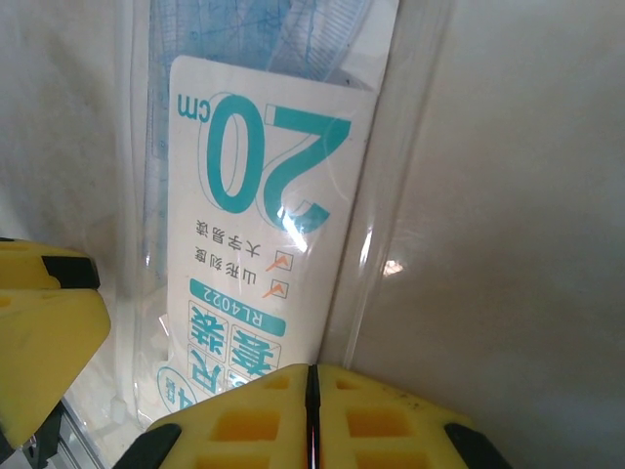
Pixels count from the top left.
The point at column 501, row 171 is how far from the camera? (Unit: mm) Return JSON. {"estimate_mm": 62}
What's the distance to the point at column 453, row 366 from the camera position? (Unit: mm) Return JSON. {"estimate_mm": 74}
Please compute the straight-line distance between the point at column 451, row 115 and the point at column 501, row 171. (Unit: mm) Return JSON. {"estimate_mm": 13}
please estimate depth for the point at column 561, row 101
(Unit: mm) Return JSON. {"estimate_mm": 56}
i need the depth for the point at column 45, row 424
(Unit: mm) Return JSON. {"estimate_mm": 218}
What's the range from the camera to the point at column 382, row 210? (Unit: mm) Return JSON. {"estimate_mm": 76}
